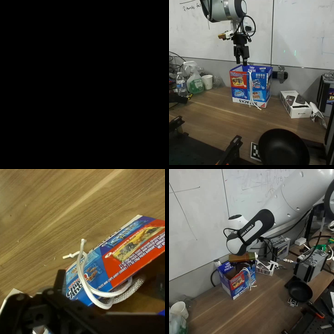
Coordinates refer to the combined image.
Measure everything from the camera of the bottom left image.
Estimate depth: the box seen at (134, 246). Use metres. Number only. 0.260
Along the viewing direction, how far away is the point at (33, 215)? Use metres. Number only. 0.415
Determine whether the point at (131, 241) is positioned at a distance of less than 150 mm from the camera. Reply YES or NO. NO
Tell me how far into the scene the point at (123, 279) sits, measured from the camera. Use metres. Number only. 0.214
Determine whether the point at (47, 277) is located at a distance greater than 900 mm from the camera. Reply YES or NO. NO
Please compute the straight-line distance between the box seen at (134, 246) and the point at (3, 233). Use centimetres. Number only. 33.5
